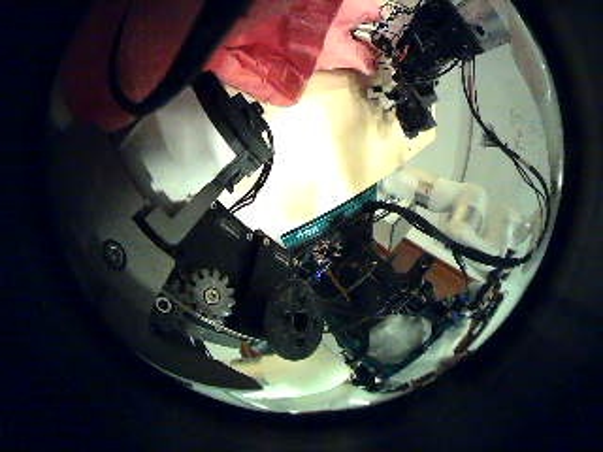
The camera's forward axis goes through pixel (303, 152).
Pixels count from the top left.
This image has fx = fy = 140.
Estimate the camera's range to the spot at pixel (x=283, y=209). 23.8 cm
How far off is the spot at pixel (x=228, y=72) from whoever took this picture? 14.9 cm
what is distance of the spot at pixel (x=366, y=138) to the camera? 28.7 cm
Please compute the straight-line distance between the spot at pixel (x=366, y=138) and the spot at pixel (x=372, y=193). 21.6 cm
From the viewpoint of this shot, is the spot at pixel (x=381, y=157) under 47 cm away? yes
